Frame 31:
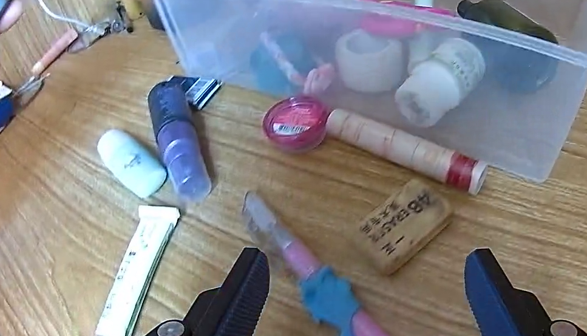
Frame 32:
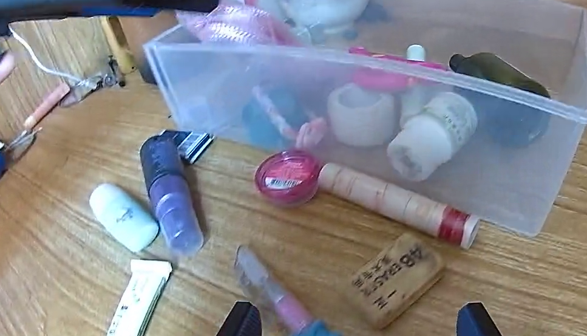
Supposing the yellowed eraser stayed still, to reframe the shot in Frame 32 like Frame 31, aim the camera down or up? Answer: down
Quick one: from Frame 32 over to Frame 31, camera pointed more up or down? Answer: down
